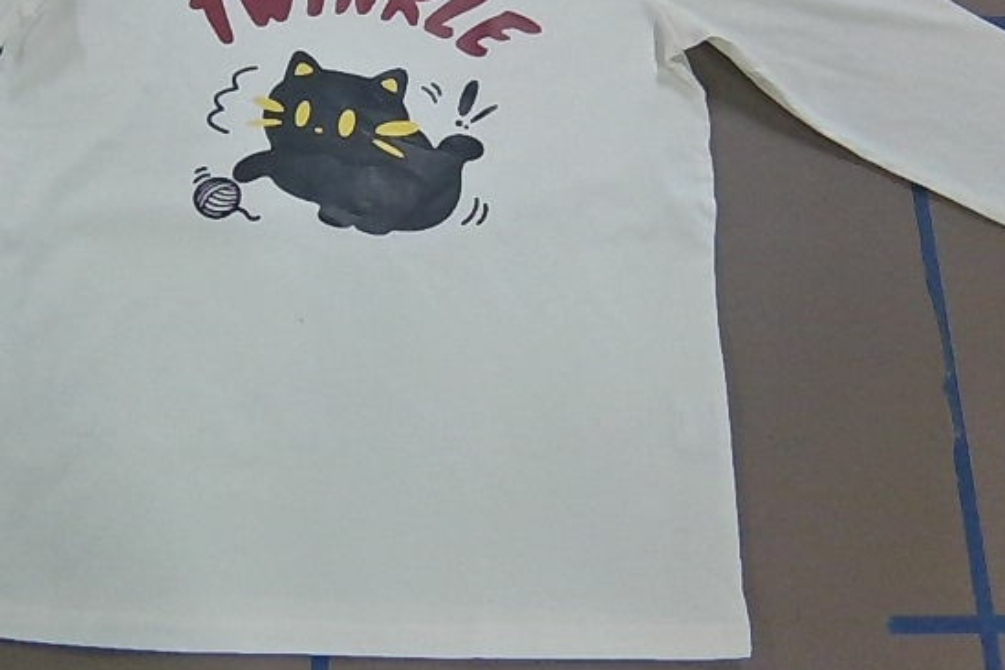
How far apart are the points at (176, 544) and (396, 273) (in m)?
0.21
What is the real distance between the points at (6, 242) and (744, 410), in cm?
48.3
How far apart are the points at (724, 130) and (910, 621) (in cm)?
32.6
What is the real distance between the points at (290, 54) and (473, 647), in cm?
40.2
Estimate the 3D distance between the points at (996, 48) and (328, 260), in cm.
49.3
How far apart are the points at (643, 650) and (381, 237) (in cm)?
29.6
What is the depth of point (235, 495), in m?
0.79
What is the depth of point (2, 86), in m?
0.87
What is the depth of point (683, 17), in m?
0.88
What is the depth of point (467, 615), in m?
0.76
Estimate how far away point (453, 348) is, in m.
0.82
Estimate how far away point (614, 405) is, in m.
0.80
